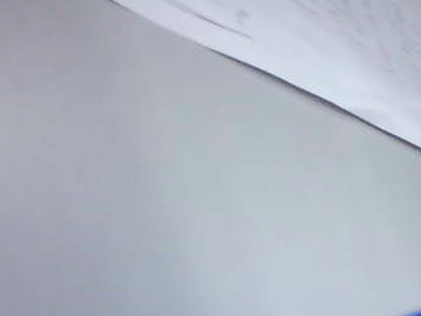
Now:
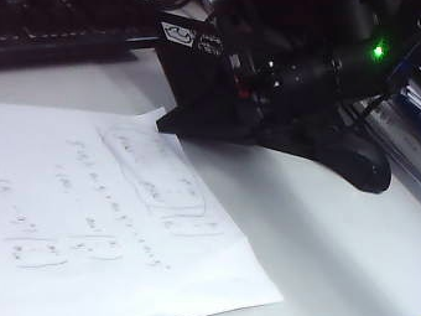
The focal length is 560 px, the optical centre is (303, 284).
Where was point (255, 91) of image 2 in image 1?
out of view
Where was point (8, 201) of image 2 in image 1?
out of view
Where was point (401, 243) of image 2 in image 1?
out of view
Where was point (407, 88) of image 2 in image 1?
out of view
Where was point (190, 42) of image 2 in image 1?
out of view
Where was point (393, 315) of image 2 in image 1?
out of view
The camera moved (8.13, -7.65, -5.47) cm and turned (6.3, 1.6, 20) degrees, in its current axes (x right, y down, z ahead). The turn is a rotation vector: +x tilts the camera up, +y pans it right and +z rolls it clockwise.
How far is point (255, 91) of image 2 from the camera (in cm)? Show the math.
In image 1: out of view, so can't triangulate
Depth by eye ≈ 45.0 cm
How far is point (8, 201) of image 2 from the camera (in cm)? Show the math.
In image 1: out of view, so can't triangulate
Depth by eye ≈ 34.5 cm
